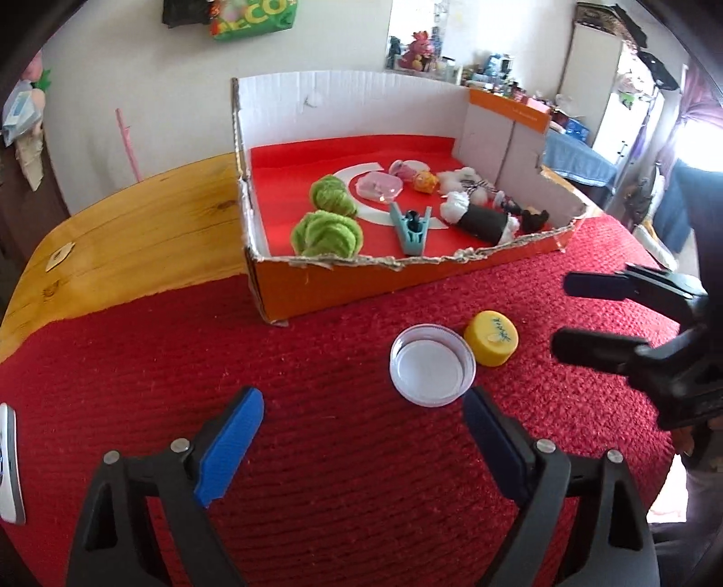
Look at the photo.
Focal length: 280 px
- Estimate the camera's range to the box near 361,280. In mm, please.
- 132 millimeters
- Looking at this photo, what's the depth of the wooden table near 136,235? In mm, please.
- 195 millimeters
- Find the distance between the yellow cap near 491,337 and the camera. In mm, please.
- 133 millimeters
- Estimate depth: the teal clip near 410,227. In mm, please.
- 182 millimeters
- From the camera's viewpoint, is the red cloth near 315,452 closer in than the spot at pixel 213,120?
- yep
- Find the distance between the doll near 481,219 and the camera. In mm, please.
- 188 millimeters
